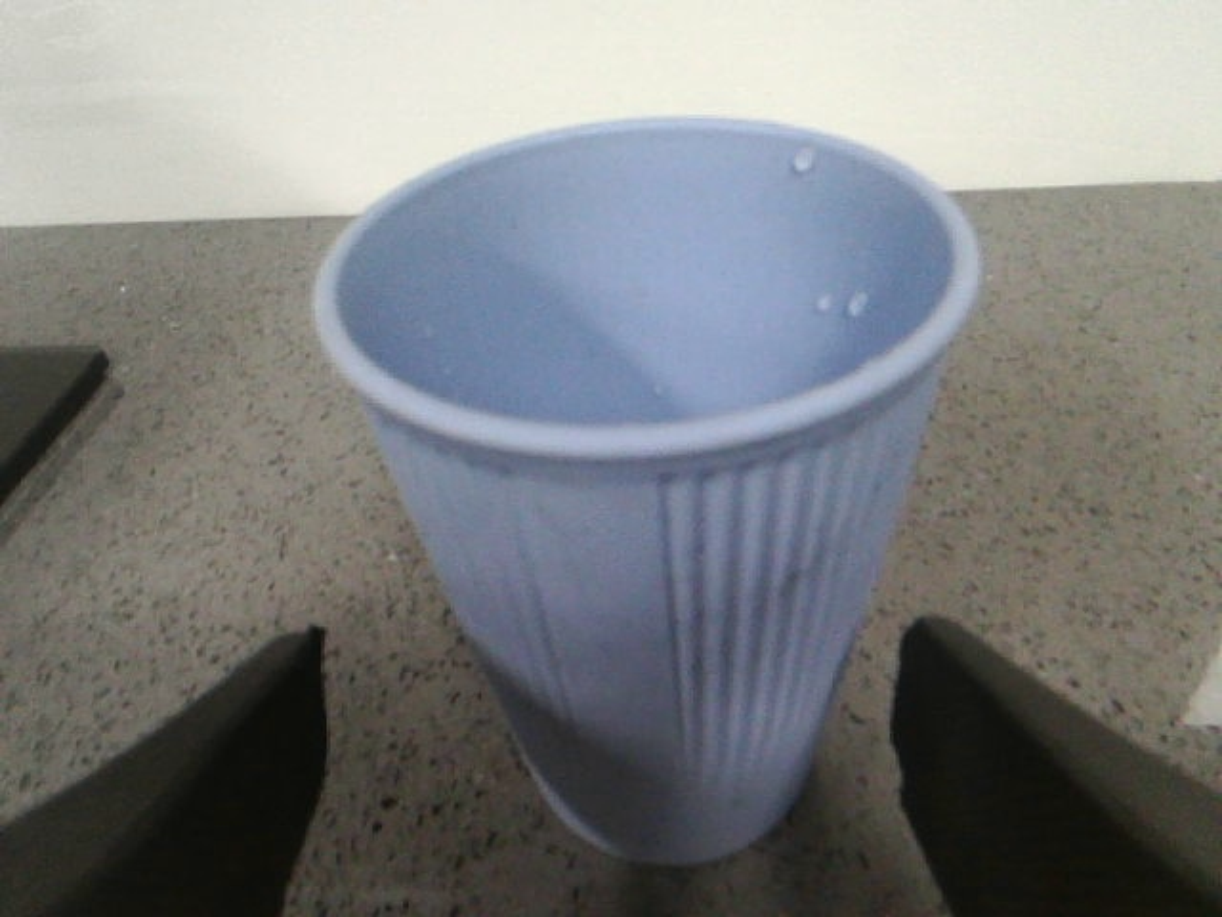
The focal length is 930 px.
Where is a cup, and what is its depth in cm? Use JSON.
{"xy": [650, 478], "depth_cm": 9.7}
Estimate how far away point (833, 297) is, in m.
0.15
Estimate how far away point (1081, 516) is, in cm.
24.1
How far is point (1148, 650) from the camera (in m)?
0.21
